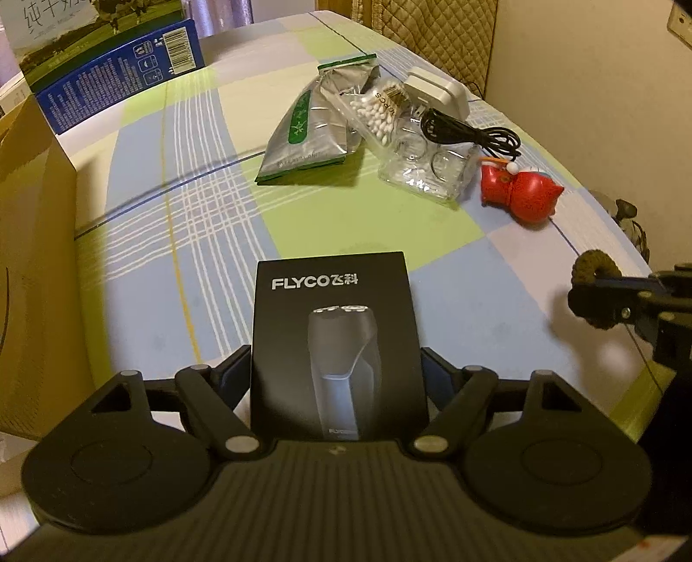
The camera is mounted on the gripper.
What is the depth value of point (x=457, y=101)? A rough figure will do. That's 26 centimeters.
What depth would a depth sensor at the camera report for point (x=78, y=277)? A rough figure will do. Roughly 22 centimeters.
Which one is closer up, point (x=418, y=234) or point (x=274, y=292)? point (x=274, y=292)
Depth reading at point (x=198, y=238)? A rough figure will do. Around 24 centimeters.
